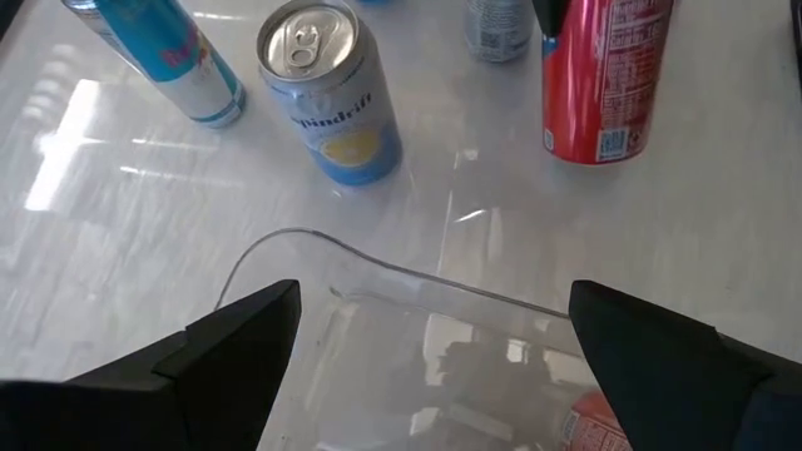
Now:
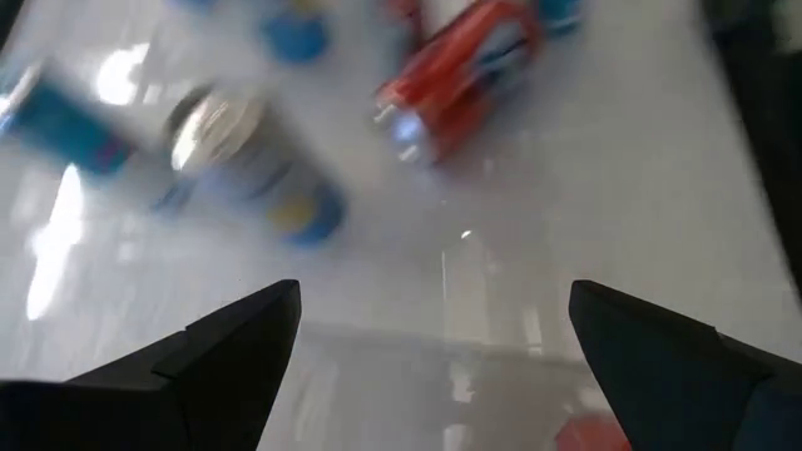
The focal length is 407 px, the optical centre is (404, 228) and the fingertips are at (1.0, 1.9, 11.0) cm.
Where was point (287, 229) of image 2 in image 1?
[341, 165]
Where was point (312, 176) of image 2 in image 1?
[387, 112]
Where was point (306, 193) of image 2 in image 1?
[377, 129]
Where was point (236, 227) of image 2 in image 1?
[285, 154]
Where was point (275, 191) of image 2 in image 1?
[349, 120]
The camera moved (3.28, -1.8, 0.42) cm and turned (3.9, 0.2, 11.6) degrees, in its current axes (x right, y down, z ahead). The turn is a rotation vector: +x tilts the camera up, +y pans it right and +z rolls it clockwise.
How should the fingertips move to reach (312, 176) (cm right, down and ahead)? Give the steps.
Same point in image 1: (387, 112)
Lens distortion: small
With the camera's turn undone = (387, 112) rotated by (-3.9, -0.2, -11.6) degrees = (366, 147)
Shift in x = 366 − 312 = 54 px
Pixels from centre = 366 − 404 = -38 px
Depth = (focal length × move right − pixels from centre × move ahead) ÷ shift = (407 × 3.28 − (-38) × 0.42) ÷ 54 = (1334.96 − (-15.96)) ÷ 54 = 1350.92 ÷ 54 = 25.0 cm
Right of the camera = (x − centre x) × depth ÷ focal length = (312 − 404) × 25.0 ÷ 407 = -5.7 cm
Down from the camera = (y − centre y) × depth ÷ focal length = (176 − 228) × 25.0 ÷ 407 = -3.2 cm
From the fingertips = (right, down, depth) − fingertips = (-5.7, -3.2, 25.0) − (1.0, 1.9, 11.0) = (-6.7, -5.1, 14.0) cm
Between the fingers? no
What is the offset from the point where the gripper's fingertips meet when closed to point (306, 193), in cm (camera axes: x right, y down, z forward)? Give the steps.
Same point in image 1: (377, 129)
Lens distortion: small
With the camera's turn undone = (377, 129) rotated by (-3.9, -0.2, -11.6) degrees = (360, 165)
Shift in x = 360 − 306 = 54 px
Pixels from centre = 360 − 404 = -44 px
Depth = (focal length × move right − pixels from centre × move ahead) ÷ shift = (407 × 3.28 − (-44) × 0.42) ÷ 54 = (1334.96 − (-18.48)) ÷ 54 = 1353.44 ÷ 54 = 25.1 cm
Right of the camera = (x − centre x) × depth ÷ focal length = (306 − 404) × 25.1 ÷ 407 = -6.0 cm
Down from the camera = (y − centre y) × depth ÷ focal length = (193 − 228) × 25.1 ÷ 407 = -2.2 cm
From the fingertips = (right, down, depth) − fingertips = (-6.0, -2.2, 25.1) − (1.0, 1.9, 11.0) = (-7.0, -4.1, 14.1) cm
Between the fingers? no
